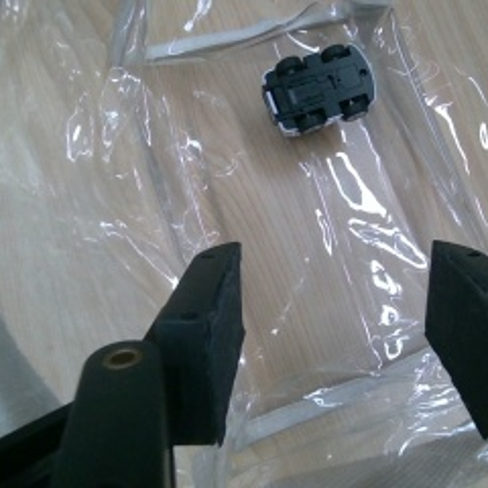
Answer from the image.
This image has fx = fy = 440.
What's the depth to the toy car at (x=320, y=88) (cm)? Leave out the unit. 25.1
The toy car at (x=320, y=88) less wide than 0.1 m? Yep.
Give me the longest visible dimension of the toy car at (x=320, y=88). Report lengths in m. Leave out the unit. 0.065
